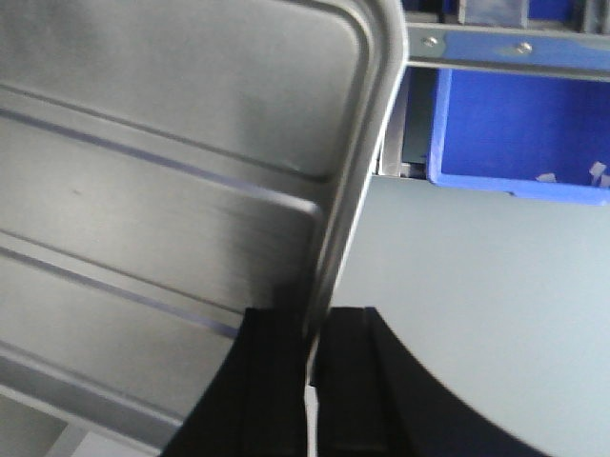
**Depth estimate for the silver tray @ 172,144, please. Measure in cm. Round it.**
12 centimeters

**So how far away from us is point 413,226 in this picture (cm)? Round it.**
100 centimeters

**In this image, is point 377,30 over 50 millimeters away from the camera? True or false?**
true

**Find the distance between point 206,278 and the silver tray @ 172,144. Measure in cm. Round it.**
4 centimeters

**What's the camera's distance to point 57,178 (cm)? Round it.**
13 centimeters

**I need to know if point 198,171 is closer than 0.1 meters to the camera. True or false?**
false

